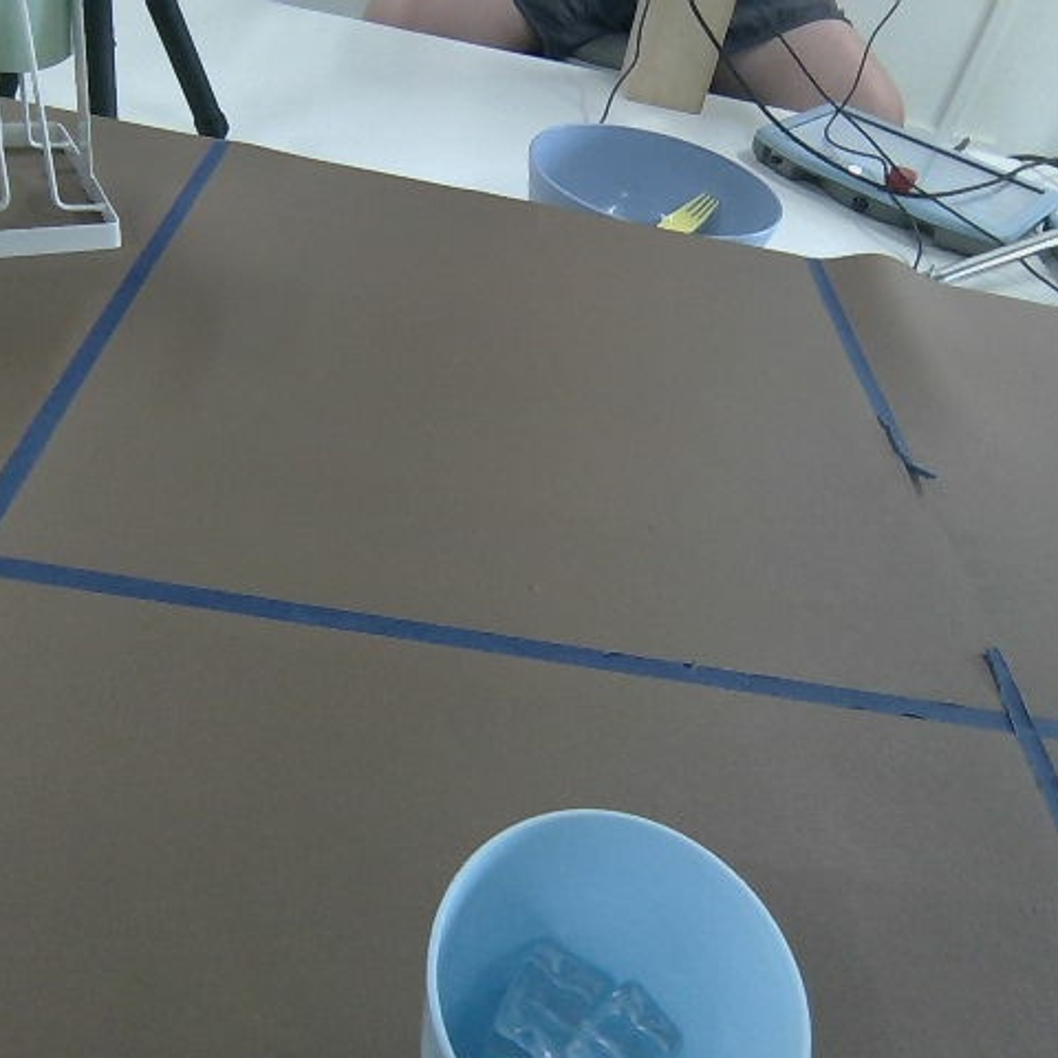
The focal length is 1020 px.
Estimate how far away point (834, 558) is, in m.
0.454
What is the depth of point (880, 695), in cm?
39.5
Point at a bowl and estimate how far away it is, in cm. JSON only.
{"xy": [613, 170], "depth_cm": 82.7}
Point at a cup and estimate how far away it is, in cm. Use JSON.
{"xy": [613, 887], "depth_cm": 23.5}
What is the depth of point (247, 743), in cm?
32.5
